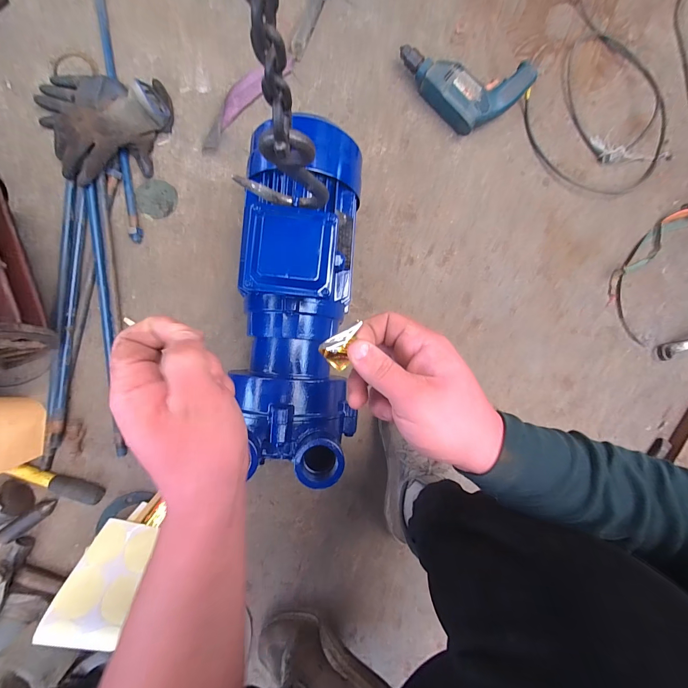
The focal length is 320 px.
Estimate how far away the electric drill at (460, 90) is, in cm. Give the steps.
Endpoints: (400, 58), (537, 77)
True size ≈ 28.3 cm
Apparent size = √((537 − 400)² + (77 − 58)²) = 138 px
Depth = focal length × true size / apparent size = 320 × 28.3 / 138 = 65.6 cm
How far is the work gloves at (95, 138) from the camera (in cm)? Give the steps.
Endpoints: (38, 121), (173, 121)
True size ≈ 24.9 cm
Apparent size = 173 − 38 = 135 px
Depth = focal length × true size / apparent size = 320 × 24.9 / 135 = 59.0 cm
